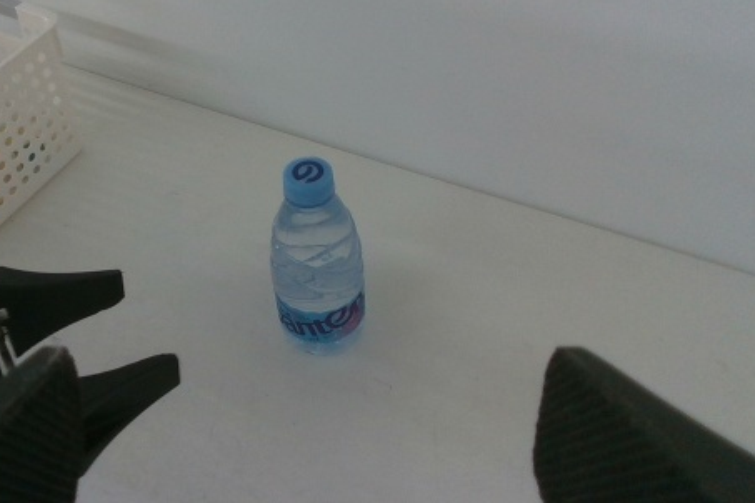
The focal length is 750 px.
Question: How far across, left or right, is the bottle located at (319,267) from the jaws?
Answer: right: 25 millimeters

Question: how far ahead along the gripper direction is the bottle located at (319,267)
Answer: 343 millimeters

